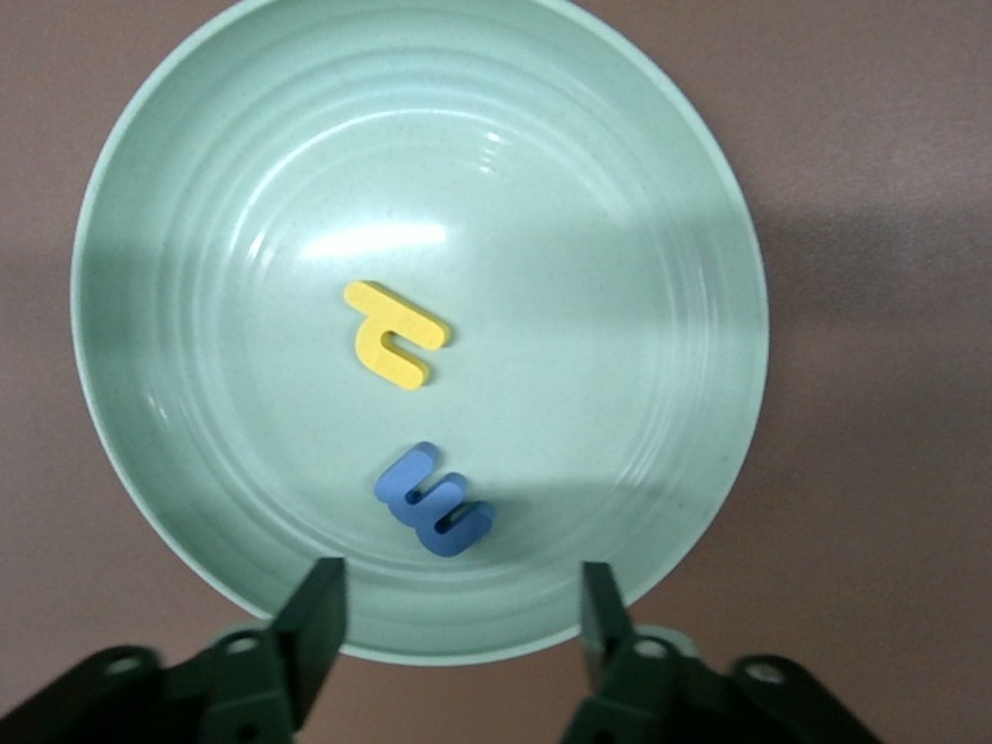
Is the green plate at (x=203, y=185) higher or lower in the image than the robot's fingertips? higher
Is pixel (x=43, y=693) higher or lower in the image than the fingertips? lower
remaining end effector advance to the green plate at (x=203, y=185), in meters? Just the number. 0.025
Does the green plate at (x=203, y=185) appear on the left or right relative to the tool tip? left
